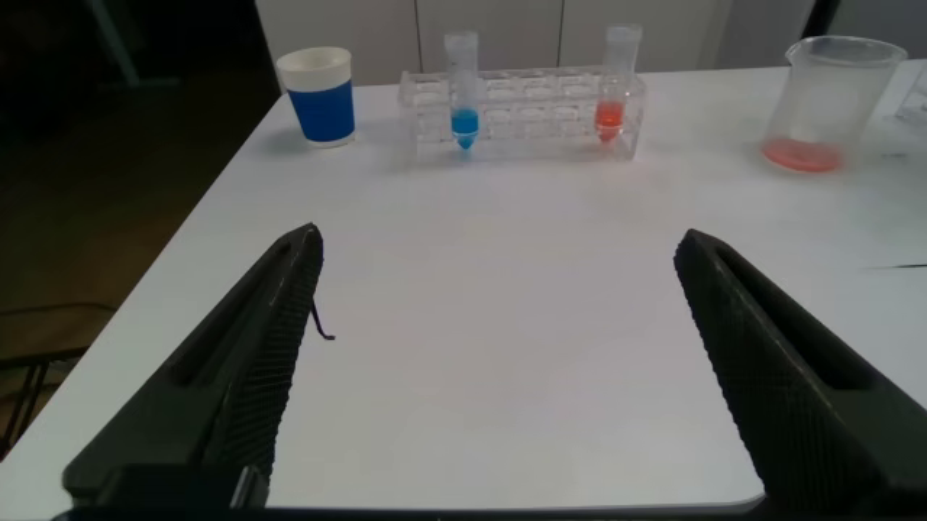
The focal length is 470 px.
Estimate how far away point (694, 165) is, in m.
0.468
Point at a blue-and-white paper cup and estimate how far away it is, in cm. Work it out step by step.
Location: (313, 67)
Opposite edges: (313, 48), (318, 146)
Size in the image = sqrt((318 - 313)^2 + (146 - 48)^2) = 98 px
True size ≈ 10.7 cm
Depth = focal length * true size / size in the image = 470 * 10.7 / 98 = 51.3 cm
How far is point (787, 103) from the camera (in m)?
0.435
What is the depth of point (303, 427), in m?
0.273
